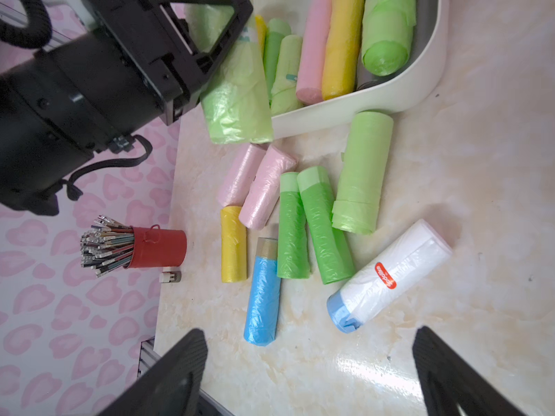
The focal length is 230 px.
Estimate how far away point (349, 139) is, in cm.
28.7
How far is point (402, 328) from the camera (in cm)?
26.4
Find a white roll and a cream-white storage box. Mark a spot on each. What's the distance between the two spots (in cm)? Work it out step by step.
White roll: at (389, 274), depth ~ 24.2 cm
Cream-white storage box: at (425, 82), depth ~ 24.6 cm
Gap in the image plane ~ 19.2 cm
Depth gap = 24.6 - 24.2 = 0.4 cm
Straight-line distance = sqrt(gap in the image plane**2 + depth gap**2) = sqrt(19.2**2 + 0.4**2) = 19.2 cm
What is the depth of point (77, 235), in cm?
61.2
